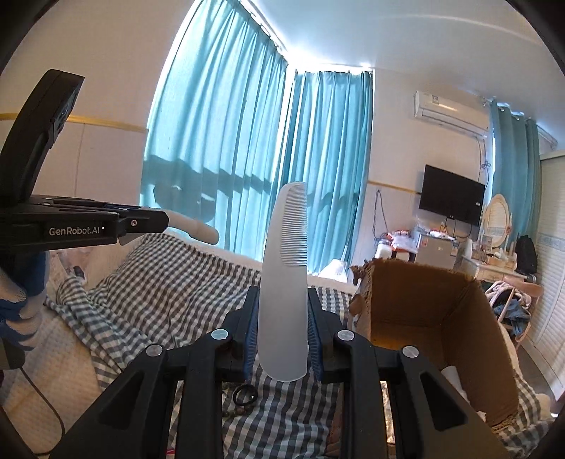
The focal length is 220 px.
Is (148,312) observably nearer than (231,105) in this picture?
Yes

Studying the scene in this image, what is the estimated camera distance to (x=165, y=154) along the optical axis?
3.158 feet

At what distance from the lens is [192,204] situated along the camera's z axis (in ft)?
3.89

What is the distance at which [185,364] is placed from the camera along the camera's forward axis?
62mm

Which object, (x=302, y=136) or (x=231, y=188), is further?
(x=302, y=136)

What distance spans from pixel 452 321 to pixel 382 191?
6.042 feet

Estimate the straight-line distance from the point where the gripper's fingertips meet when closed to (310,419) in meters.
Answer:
0.25

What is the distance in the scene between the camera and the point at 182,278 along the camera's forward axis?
1.645 ft

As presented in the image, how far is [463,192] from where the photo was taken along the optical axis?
1522 millimetres

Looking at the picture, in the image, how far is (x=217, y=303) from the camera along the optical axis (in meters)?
0.43

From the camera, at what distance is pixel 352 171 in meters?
2.06

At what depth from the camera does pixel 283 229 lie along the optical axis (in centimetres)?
12.9

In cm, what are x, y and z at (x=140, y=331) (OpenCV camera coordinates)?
(-28.0, 18.8, 33.8)

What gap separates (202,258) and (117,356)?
39.2 centimetres

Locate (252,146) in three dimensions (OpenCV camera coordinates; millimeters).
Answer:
(-243, -771, 1743)

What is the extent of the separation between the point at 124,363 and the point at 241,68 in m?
1.77

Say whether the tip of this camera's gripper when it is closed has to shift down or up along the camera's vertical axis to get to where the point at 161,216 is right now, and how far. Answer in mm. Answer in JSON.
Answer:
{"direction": "up", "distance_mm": 54}

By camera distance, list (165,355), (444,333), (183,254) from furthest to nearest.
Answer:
(183,254), (444,333), (165,355)

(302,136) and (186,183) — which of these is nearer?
(186,183)

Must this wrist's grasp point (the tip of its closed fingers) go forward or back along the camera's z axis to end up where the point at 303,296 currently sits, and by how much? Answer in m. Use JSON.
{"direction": "back", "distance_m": 0.022}

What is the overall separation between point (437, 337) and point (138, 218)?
0.50 meters

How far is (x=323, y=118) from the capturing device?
2079mm

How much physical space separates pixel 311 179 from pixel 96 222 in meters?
2.27

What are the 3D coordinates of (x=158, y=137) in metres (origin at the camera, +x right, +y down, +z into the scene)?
(-0.608, -0.495, 0.880)

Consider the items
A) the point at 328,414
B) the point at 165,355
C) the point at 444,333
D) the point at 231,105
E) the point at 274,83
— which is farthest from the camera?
the point at 274,83

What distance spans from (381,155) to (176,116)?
1.80 m

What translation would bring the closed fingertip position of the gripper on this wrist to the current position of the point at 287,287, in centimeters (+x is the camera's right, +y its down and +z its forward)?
(0.2, -1.0, -1.9)
